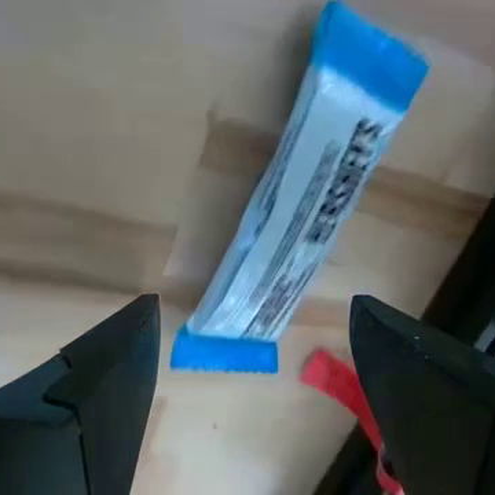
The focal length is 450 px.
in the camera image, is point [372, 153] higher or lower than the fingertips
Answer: Higher
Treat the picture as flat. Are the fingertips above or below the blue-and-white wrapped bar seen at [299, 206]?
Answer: Below
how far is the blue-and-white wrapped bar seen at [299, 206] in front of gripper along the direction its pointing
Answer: About 0.6 centimetres
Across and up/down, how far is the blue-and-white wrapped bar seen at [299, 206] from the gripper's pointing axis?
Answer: Right by 0.7 centimetres and up by 2.7 centimetres
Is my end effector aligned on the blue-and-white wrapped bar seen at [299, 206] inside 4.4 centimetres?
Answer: Yes
